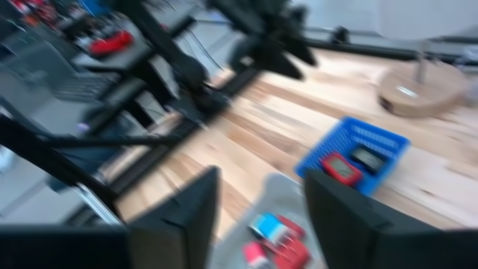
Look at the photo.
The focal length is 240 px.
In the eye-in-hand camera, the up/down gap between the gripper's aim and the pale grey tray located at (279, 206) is 8.7 inches down.
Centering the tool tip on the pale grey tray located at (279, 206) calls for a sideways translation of 2.5 inches right.
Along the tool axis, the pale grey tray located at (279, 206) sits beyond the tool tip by 10.8 inches.
